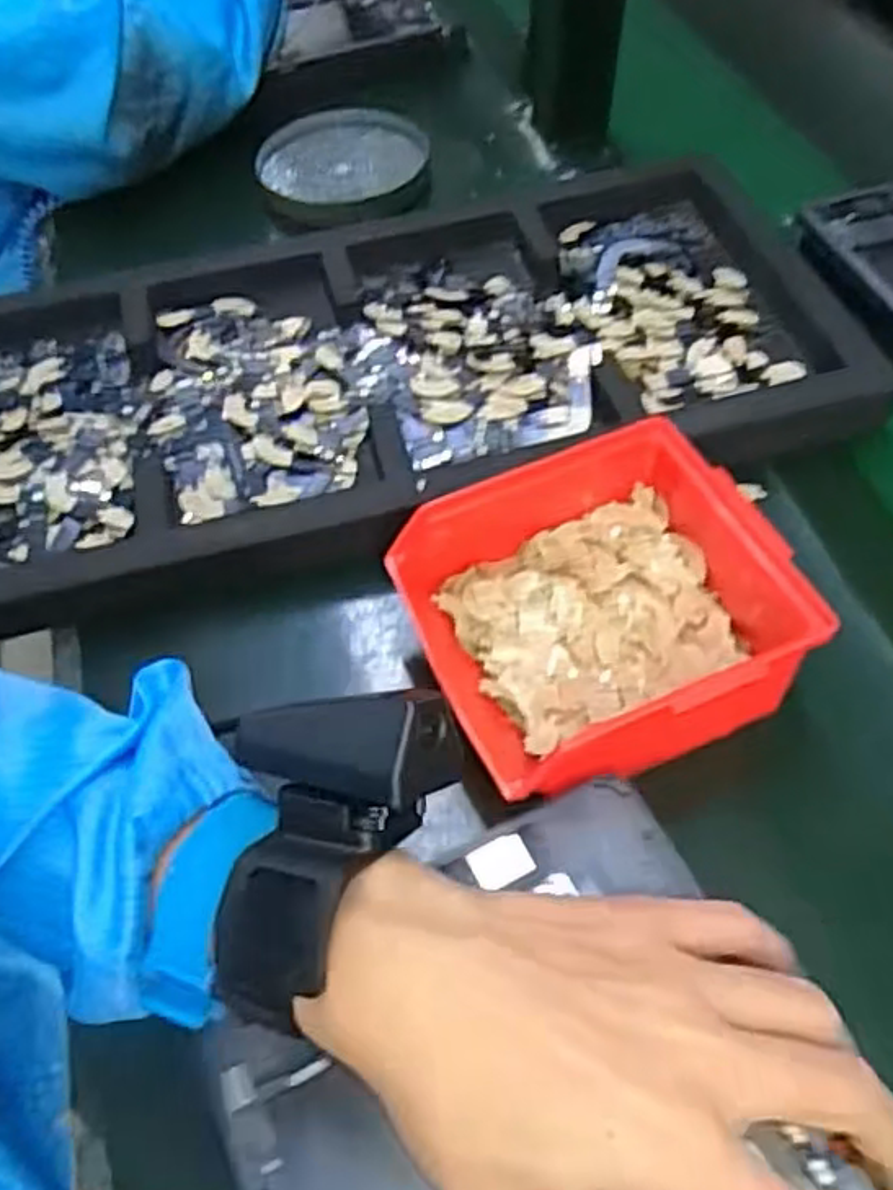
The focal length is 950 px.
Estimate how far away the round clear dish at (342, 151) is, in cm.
65.5
